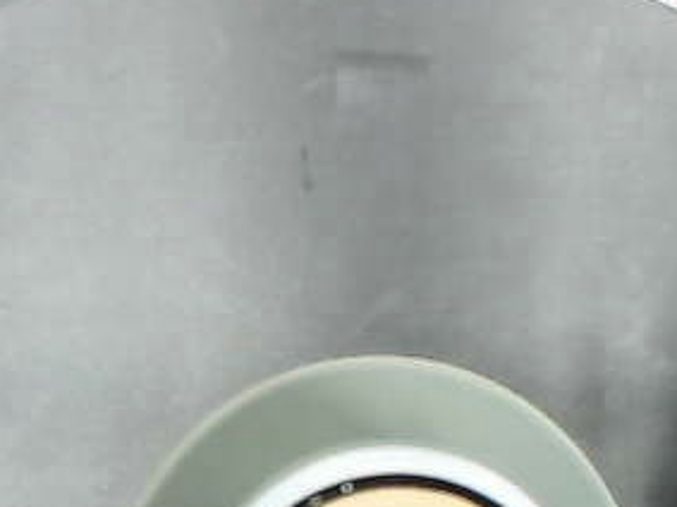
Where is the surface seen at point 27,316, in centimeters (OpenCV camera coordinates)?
(-10.8, 2.2, 38.5)

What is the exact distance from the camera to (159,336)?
1.259 feet

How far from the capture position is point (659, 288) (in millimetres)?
388

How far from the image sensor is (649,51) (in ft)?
1.34

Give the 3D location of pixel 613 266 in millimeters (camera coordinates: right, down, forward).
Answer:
(100, 5, 390)

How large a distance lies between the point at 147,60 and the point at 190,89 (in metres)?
0.02

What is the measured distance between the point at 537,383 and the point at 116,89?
185mm

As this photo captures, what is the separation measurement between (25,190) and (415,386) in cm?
28.8

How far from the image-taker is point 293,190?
1.299 ft

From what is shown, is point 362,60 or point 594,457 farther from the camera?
point 362,60

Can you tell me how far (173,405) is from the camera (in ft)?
1.24

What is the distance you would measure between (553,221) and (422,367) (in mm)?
263

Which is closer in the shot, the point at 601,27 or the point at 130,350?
the point at 130,350

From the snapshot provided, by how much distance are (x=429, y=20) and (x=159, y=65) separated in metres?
0.10

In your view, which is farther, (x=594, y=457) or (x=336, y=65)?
(x=336, y=65)

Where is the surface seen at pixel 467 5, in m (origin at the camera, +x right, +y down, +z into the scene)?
(0.048, -0.092, 0.410)

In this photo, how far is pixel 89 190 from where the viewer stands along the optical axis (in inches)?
15.57

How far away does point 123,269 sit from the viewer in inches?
15.31

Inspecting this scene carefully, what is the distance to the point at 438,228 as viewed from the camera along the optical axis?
15.48 inches

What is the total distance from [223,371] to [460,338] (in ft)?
0.28

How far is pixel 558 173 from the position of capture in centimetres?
39.8
